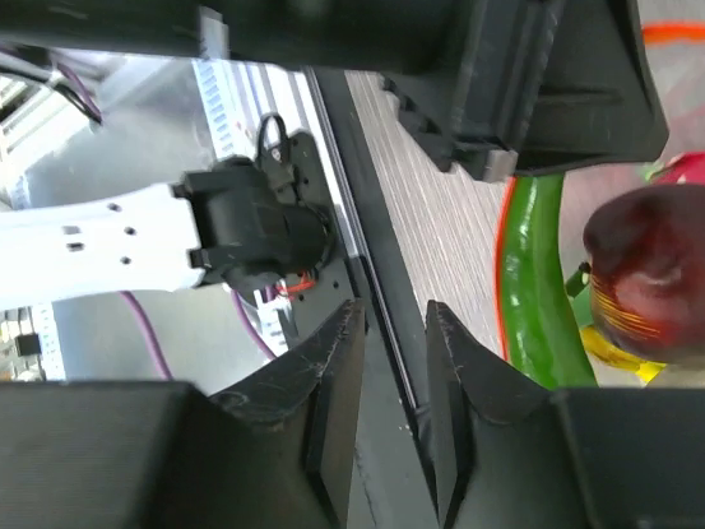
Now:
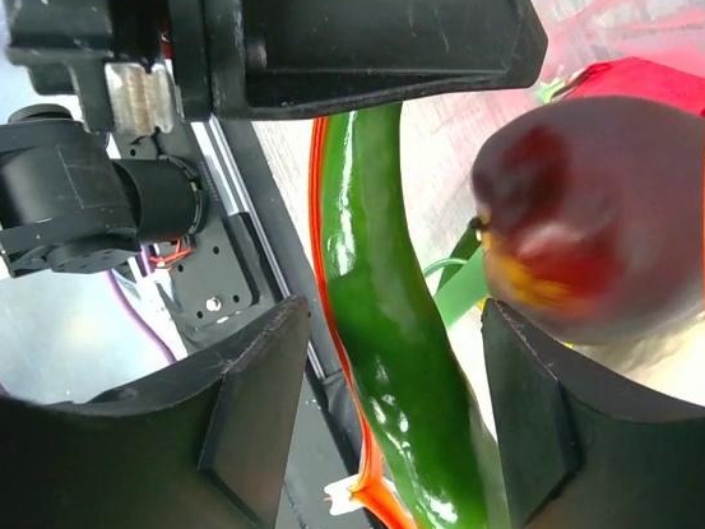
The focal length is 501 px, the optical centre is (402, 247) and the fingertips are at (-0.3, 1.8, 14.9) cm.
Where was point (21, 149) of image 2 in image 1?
[223, 189]
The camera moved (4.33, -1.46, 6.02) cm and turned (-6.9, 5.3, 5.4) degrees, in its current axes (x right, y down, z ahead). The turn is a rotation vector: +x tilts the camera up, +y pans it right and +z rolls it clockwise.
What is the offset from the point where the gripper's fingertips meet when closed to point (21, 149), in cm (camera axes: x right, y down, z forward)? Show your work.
Same point in image 1: (223, 189)
Lens distortion: small
Corrected for the turn = (223, 189) rotated by (6.9, -5.3, -5.4) degrees = (157, 144)
Disparity in x = 157 - 21 = 136 px
Pixels from centre = 157 - 402 = -245 px
Depth = (focal length * move right - pixels from centre * move ahead) / disparity = (501 * 4.33 - (-245) * 6.02) / 136 = (2169.33 - (-1474.9)) / 136 = 3644.23 / 136 = 26.8 cm
Right of the camera ≈ -20.7 cm
Down from the camera ≈ -5.3 cm
Offset = (right, down, depth) - fingertips = (-20.7, -5.3, 26.8) - (-0.3, 1.8, 14.9) = (-20.4, -7.1, 11.9) cm
Between the fingers? no
